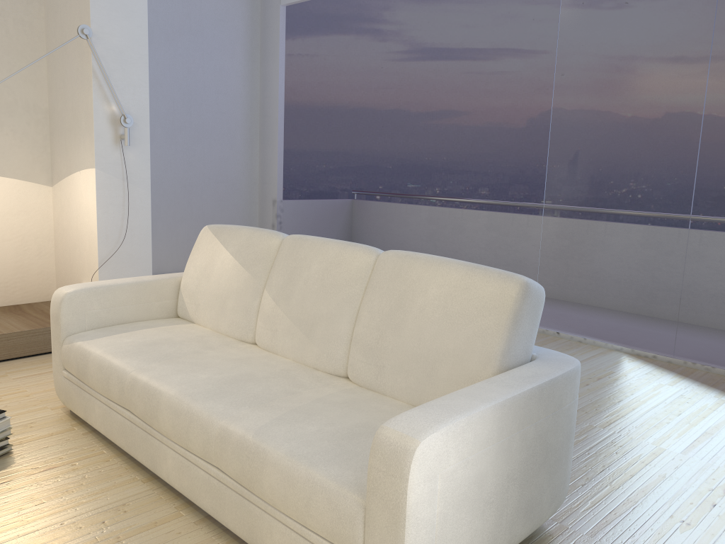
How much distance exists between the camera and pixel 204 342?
8.88 ft

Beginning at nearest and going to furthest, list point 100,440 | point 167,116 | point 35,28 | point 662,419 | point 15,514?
point 15,514 < point 100,440 < point 662,419 < point 35,28 < point 167,116

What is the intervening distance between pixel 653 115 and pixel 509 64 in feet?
19.5

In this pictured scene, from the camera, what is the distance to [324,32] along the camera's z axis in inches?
379

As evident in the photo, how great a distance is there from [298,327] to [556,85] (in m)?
2.93

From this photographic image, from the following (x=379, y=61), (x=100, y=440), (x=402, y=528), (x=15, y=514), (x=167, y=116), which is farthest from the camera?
(x=379, y=61)

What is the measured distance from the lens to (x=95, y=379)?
8.30 feet

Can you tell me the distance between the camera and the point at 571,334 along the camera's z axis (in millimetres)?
4469

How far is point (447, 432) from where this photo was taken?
4.80 ft

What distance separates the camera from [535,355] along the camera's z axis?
2040 mm

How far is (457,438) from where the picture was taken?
149 cm

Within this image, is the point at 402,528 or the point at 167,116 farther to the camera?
the point at 167,116

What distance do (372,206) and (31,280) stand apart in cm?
391

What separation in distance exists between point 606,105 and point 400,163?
19.0 ft

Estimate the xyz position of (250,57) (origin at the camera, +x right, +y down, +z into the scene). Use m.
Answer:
(-1.18, -2.24, 6.58)

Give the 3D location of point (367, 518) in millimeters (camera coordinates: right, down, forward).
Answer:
(13, 584, 1485)

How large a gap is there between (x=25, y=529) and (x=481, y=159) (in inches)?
342

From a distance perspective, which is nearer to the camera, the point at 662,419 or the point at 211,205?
the point at 662,419

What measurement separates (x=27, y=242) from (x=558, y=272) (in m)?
3.66

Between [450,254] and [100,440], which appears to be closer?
[100,440]

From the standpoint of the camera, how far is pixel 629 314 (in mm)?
4179

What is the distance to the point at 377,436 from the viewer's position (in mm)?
1466

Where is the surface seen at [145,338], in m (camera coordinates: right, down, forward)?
(-0.94, 0.29, 2.71)
